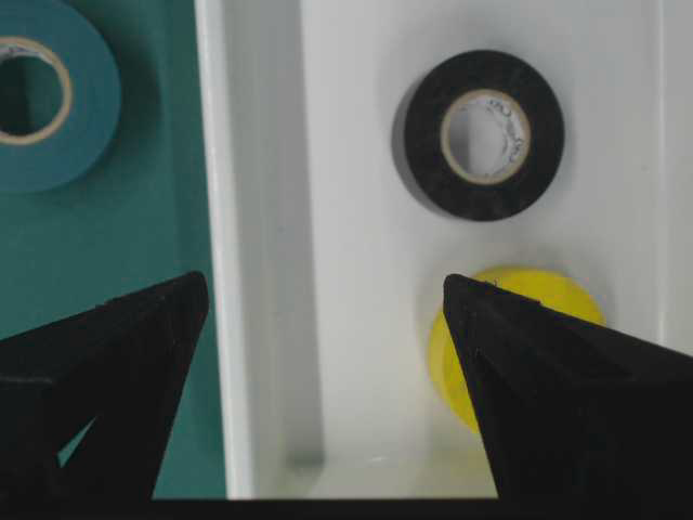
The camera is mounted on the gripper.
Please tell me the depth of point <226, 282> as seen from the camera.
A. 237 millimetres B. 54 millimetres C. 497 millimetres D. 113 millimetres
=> A
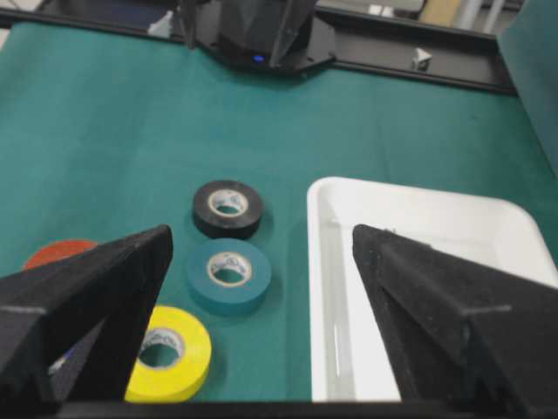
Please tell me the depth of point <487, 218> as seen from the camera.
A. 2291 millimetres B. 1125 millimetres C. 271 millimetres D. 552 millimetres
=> D
